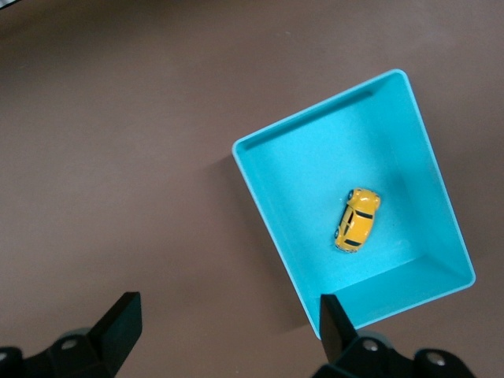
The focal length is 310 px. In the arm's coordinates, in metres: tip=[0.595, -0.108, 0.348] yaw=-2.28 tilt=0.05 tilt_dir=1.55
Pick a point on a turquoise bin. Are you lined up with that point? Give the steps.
Turquoise bin: pixel (363, 138)
Where the gripper would land: (253, 193)
Offset right in the image ≈ 0.182 m
Offset up in the image ≈ 0.092 m
Image right, in the arm's axes = (cos(yaw), sin(yaw)) = (cos(-2.28), sin(-2.28)) = (-0.651, -0.759)
Image up, in the arm's axes = (-sin(yaw), cos(yaw)) = (0.759, -0.651)
Move = offset right · image right + offset up · image up = 0.182 · (-0.651, -0.759) + 0.092 · (0.759, -0.651) = (-0.049, -0.198) m
Goal = tip + move = (0.595, -0.108) + (-0.049, -0.198) = (0.546, -0.306) m
Length of the move = √((-0.049)² + (-0.198)²) = 0.204 m
Lined up (within 0.02 m)? 0.204 ≥ 0.02, so no
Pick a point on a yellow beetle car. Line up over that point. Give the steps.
Yellow beetle car: pixel (363, 204)
Where the gripper would land: (253, 193)
Offset right in the image ≈ 0.178 m
Offset up in the image ≈ -0.014 m
Image right, in the arm's axes = (cos(yaw), sin(yaw)) = (cos(-2.28), sin(-2.28)) = (-0.651, -0.759)
Image up, in the arm's axes = (-sin(yaw), cos(yaw)) = (0.759, -0.651)
Move = offset right · image right + offset up · image up = 0.178 · (-0.651, -0.759) + (-0.014) · (0.759, -0.651) = (-0.127, -0.126) m
Goal = tip + move = (0.595, -0.108) + (-0.127, -0.126) = (0.468, -0.234) m
Length of the move = √((-0.127)² + (-0.126)²) = 0.179 m
Already lined up (within 0.02 m)? 0.179 ≥ 0.02, so no
